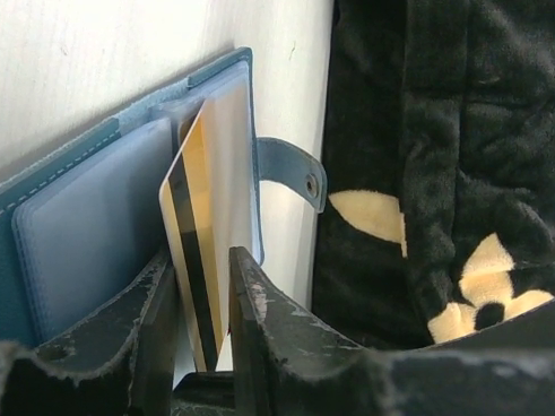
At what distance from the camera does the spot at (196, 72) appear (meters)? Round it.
0.16 meters
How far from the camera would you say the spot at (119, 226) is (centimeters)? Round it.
12 centimeters
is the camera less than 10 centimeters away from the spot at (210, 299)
no
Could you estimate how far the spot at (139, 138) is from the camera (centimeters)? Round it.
12 centimeters
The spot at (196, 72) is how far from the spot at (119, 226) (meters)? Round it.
0.07 meters
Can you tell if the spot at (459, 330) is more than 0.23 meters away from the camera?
yes
